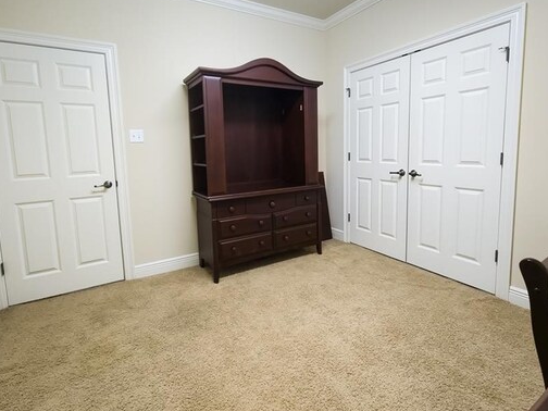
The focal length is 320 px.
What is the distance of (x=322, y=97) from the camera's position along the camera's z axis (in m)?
3.86

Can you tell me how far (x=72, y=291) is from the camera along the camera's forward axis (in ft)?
8.88

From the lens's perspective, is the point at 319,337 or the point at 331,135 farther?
the point at 331,135

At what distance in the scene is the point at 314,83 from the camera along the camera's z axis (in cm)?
314

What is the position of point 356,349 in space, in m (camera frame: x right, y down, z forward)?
(0.48, 0.83, 1.87)

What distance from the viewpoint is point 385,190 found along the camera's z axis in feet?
10.7

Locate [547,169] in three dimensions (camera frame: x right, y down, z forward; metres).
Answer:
(1.80, -0.24, 2.08)

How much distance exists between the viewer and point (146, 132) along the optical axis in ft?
9.32

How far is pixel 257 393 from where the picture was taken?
1568 mm

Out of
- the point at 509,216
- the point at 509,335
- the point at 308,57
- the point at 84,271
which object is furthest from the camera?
the point at 308,57

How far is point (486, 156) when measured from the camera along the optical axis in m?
2.40

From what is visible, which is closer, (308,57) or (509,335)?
(509,335)

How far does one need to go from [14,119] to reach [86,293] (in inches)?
57.9

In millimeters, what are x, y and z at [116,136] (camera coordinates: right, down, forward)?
(-1355, -600, 2712)

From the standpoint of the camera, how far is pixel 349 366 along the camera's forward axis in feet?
5.68

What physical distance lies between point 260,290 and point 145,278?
1.12 meters

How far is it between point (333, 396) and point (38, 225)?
2.49 m

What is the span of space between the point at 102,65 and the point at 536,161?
10.9ft

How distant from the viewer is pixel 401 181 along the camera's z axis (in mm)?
3085

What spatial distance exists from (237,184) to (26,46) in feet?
6.68

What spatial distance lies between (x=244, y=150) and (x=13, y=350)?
2.41 m

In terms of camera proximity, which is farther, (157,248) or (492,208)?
(157,248)

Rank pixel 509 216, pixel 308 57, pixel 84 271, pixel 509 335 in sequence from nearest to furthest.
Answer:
pixel 509 335 < pixel 509 216 < pixel 84 271 < pixel 308 57
